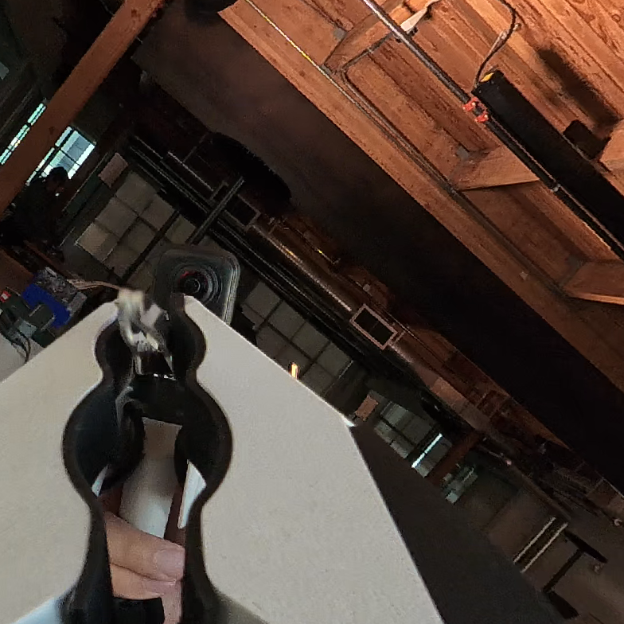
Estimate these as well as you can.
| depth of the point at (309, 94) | 15.7 feet. |
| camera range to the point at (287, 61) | 15.5 feet. |
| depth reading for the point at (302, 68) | 15.6 feet. |
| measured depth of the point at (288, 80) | 15.6 feet. |
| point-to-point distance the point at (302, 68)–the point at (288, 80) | 0.4 feet. |
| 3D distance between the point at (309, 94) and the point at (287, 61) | 0.9 feet. |
